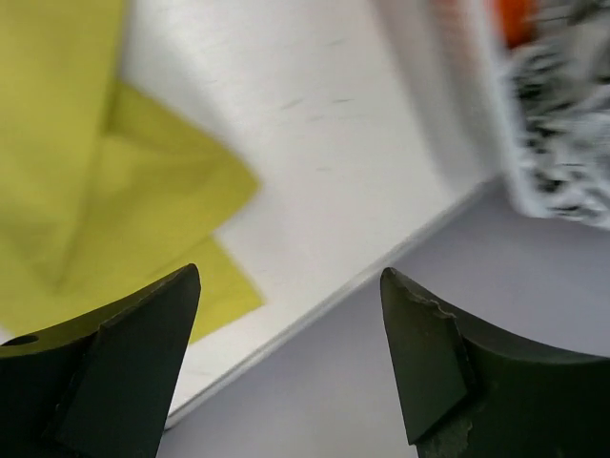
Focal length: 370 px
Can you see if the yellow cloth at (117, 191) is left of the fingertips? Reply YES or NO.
YES
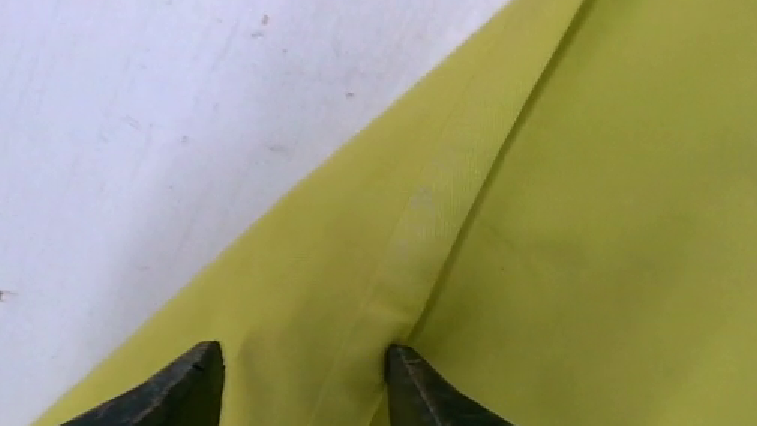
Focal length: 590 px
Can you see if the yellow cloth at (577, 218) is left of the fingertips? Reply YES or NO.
NO
